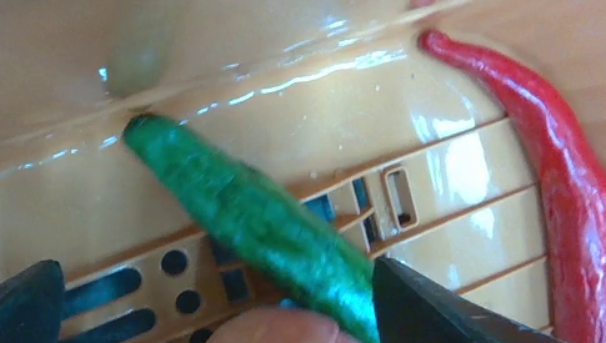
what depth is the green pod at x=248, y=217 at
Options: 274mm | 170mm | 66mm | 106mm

170mm

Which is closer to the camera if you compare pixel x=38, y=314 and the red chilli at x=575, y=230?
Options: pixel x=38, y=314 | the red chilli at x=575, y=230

pixel x=38, y=314

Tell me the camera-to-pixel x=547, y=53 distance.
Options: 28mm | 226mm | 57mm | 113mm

226mm

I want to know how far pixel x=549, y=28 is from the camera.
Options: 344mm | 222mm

222mm

